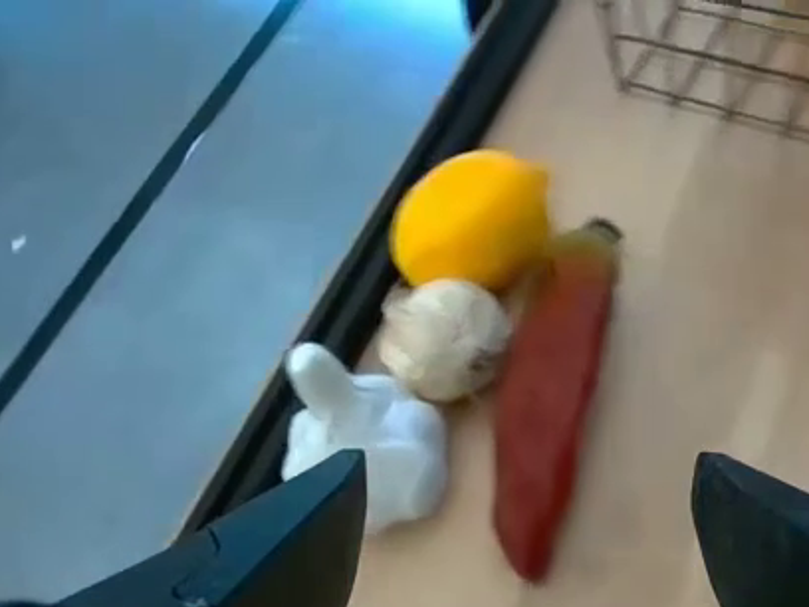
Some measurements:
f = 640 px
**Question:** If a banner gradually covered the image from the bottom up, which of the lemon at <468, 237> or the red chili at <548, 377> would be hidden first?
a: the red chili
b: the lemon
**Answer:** a

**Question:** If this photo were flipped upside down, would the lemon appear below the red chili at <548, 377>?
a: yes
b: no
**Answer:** a

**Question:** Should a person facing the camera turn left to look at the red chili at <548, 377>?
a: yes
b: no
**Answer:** a

